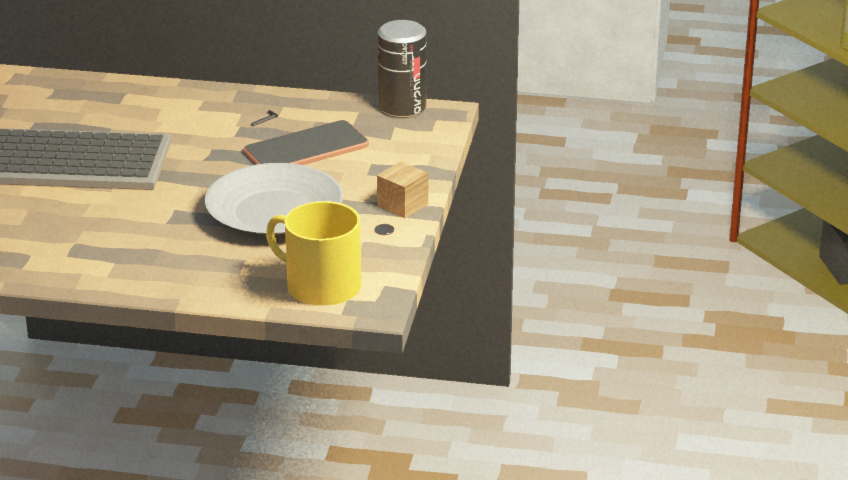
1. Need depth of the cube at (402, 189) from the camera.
2.71 m
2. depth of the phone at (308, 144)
2.88 m
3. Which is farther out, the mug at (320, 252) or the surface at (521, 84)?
the surface at (521, 84)
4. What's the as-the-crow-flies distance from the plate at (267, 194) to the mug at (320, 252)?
0.28 m
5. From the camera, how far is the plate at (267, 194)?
2.77 m
